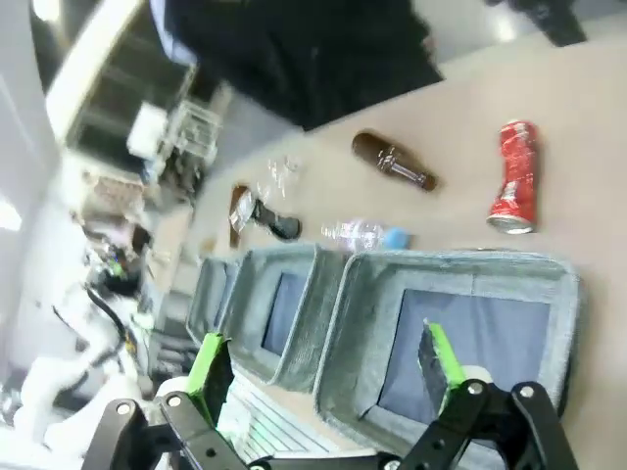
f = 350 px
### distance from camera to the spot at 62,154? Use meters. No need to be exact.
About 4.5 m.

### For this image, determine the depth of the spot at 29,146. Use meters. No need to be exact.
About 3.6 m.

### Compare the spot at 482,250 with the spot at 36,239: which one is closer to the camera?
The spot at 482,250.

### What's the range from the camera to the spot at 368,352? Use meters. No need to be exact.
About 0.5 m.

### Estimate the camera's range to the spot at 34,336. Use meters. No need to be exact.
About 4.2 m.

### Tell me the distance from the viewpoint to the spot at 345,240. Use meters. No need to be exact.
About 0.6 m.

